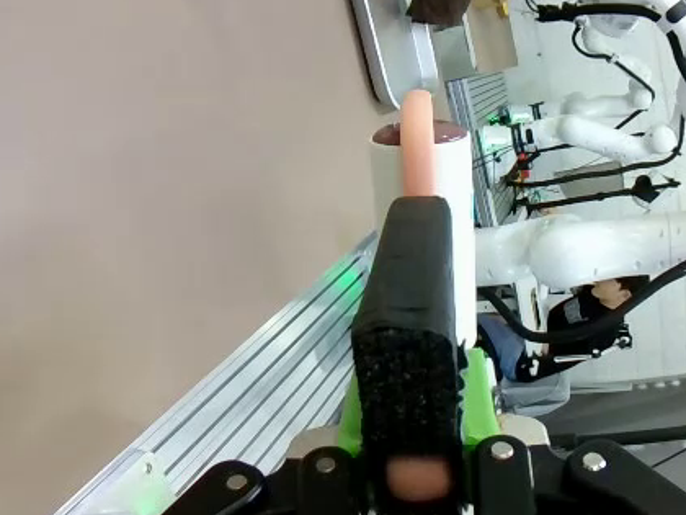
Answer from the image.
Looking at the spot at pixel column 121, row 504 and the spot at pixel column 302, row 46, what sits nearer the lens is the spot at pixel column 121, row 504.
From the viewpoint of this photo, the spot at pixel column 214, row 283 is 47.6cm away.
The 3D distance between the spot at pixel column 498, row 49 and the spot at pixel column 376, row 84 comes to 208.0cm.
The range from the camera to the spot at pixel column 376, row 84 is 82.8cm.
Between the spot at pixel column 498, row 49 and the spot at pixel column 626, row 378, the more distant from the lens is the spot at pixel column 626, row 378.
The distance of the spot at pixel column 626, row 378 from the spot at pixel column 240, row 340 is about 442.7cm.
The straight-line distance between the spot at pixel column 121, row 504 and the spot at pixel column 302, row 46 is 52.1cm.
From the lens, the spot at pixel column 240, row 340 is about 50.0cm away.
